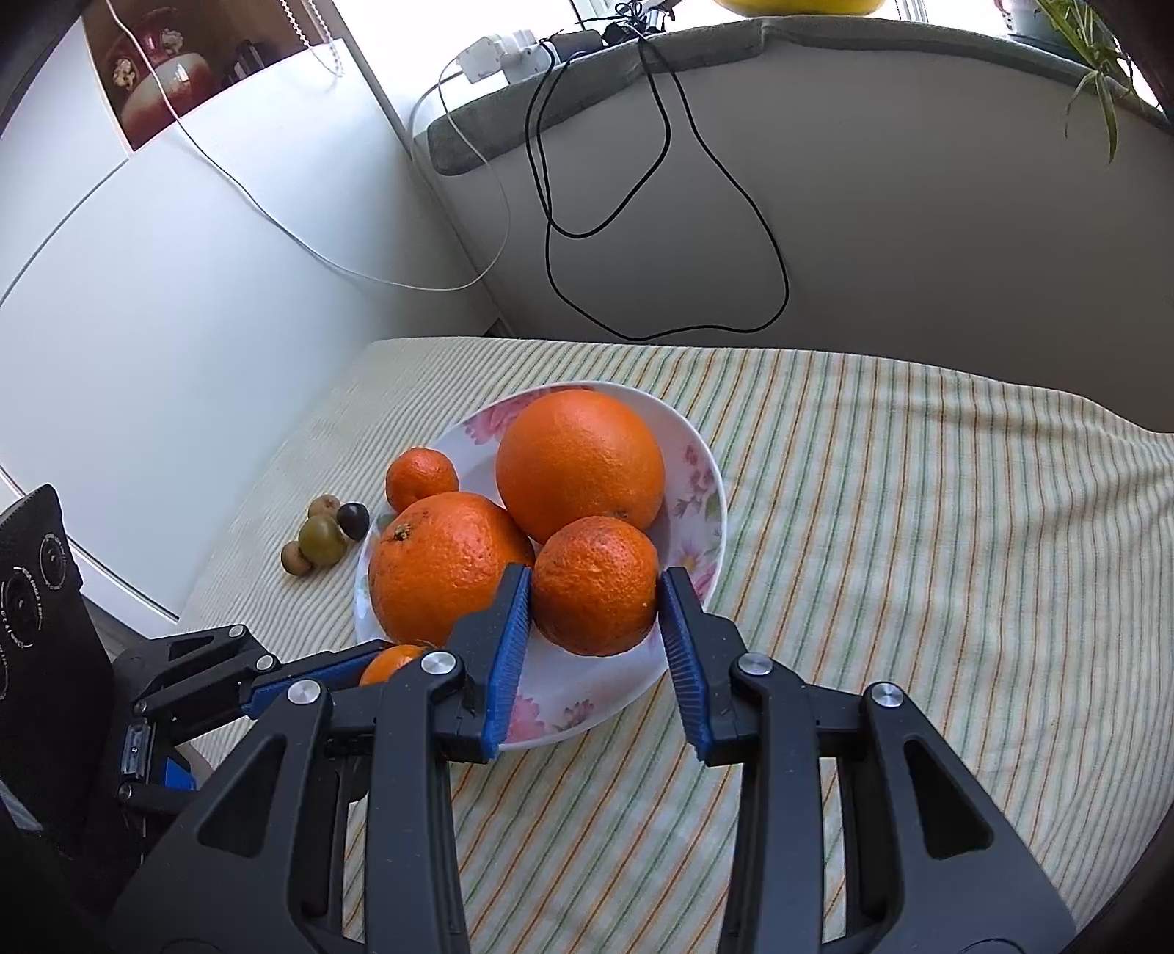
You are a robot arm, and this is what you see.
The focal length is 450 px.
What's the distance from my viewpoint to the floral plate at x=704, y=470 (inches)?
6.5 inches

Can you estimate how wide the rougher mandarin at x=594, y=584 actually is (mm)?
31 millimetres

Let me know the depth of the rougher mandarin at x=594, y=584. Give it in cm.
10.4 centimetres

